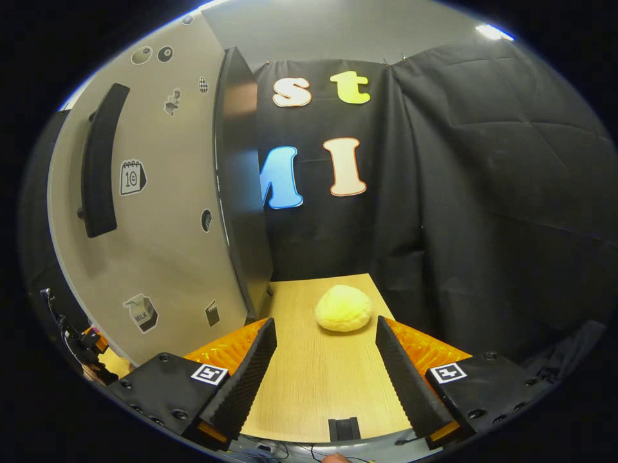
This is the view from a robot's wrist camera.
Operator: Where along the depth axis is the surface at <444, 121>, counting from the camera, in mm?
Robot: Roughly 579 mm
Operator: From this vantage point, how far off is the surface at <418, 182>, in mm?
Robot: Roughly 767 mm
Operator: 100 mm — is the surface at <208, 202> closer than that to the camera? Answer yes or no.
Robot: No
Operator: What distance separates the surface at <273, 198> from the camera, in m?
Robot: Roughly 0.801 m
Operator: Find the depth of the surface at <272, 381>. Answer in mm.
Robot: Roughly 324 mm
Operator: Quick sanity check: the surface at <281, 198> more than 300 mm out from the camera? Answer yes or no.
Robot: Yes
